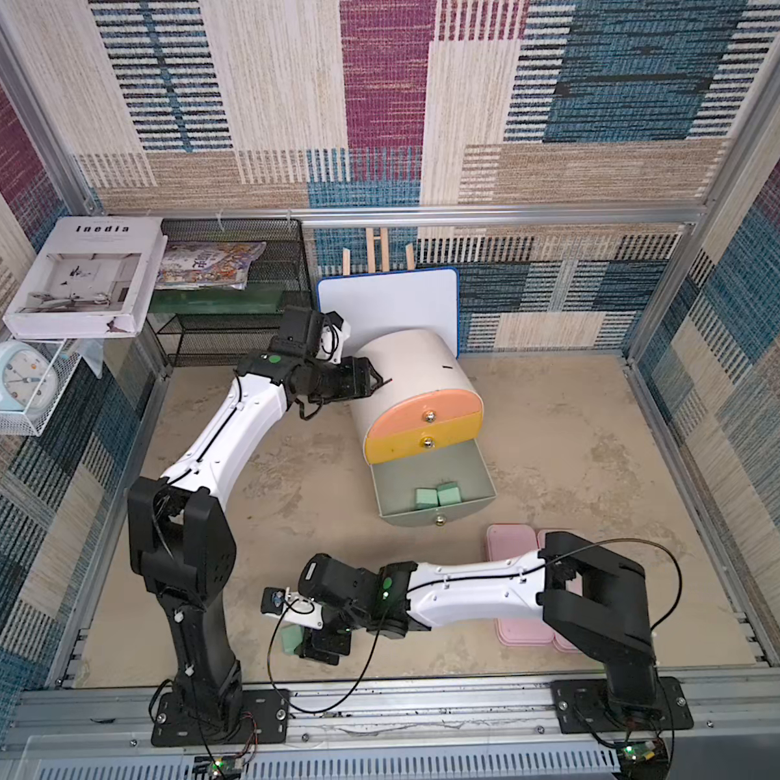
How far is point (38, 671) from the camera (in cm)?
81.3
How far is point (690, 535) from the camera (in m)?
0.943
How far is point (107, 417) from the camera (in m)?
1.036
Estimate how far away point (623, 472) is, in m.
1.022
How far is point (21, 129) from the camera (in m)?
0.798
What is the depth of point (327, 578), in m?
0.621
